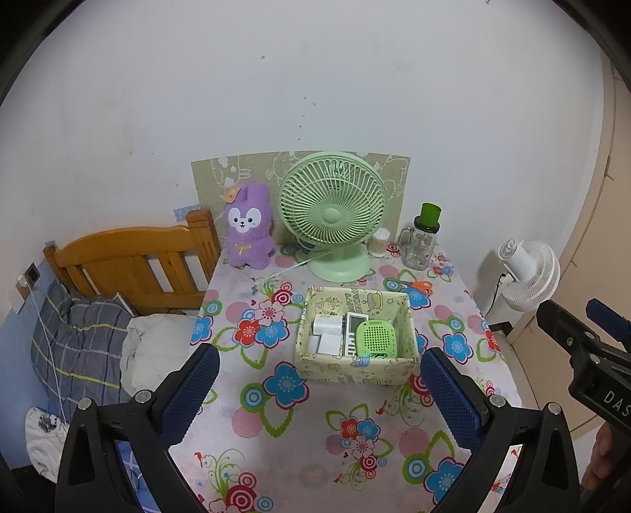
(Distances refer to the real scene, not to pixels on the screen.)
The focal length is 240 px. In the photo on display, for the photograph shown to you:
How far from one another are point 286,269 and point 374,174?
35.4 centimetres

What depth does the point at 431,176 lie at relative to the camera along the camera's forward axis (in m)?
0.618

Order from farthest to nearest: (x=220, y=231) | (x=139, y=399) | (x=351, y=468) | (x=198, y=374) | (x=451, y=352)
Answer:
(x=220, y=231)
(x=451, y=352)
(x=351, y=468)
(x=198, y=374)
(x=139, y=399)

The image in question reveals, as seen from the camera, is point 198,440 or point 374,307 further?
point 374,307

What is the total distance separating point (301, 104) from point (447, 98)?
39.2cm

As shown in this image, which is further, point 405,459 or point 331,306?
point 331,306

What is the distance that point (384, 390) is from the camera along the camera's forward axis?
1.323 feet

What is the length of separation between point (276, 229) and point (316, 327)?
0.362 meters

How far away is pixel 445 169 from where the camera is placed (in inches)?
23.69

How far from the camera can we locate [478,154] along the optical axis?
561 millimetres

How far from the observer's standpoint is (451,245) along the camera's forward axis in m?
0.792

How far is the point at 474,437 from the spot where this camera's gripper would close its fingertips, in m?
0.094

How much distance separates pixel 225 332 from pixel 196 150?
0.471m

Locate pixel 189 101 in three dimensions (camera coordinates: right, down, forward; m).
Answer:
(-0.324, -0.436, 0.423)

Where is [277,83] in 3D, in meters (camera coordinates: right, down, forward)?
(-0.098, -0.451, 0.432)

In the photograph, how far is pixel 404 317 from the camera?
1.420 ft

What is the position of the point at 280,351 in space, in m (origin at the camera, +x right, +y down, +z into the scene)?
(-0.076, 0.152, 0.469)

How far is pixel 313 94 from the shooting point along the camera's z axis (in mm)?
460

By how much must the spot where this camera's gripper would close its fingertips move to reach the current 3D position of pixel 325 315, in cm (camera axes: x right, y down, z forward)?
(1.5, 4.7, 36.6)

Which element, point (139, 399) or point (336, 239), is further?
point (336, 239)

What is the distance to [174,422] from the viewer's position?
63mm

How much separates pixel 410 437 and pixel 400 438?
0.019 metres

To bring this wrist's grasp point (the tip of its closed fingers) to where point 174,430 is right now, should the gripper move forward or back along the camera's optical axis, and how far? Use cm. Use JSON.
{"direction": "back", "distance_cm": 6.9}

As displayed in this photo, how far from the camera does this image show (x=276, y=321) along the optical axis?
52.4 cm

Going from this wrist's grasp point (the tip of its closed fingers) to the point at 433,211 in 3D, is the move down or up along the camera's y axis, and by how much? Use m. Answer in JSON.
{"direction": "up", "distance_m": 0.195}

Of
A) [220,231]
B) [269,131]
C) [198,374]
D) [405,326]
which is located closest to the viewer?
[198,374]
